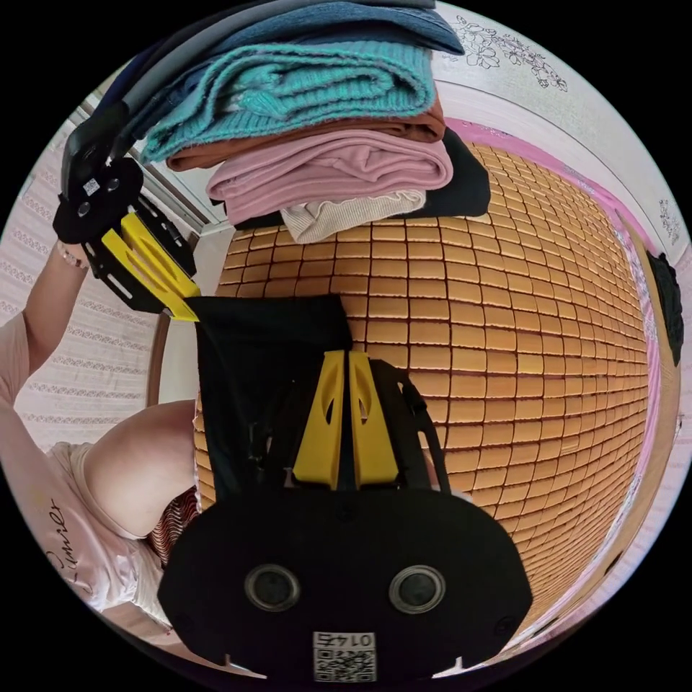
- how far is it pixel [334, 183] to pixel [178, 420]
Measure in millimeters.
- Approximately 463 millimeters.
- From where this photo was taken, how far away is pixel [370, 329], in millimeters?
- It's roughly 235 millimeters from the lens.
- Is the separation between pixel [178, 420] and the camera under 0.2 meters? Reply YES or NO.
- NO
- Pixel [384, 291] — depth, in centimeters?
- About 23.9 centimeters from the camera.
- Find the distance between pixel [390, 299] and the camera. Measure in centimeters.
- Maybe 23.7 centimeters.
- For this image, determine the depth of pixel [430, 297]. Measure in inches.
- Around 9.2 inches.
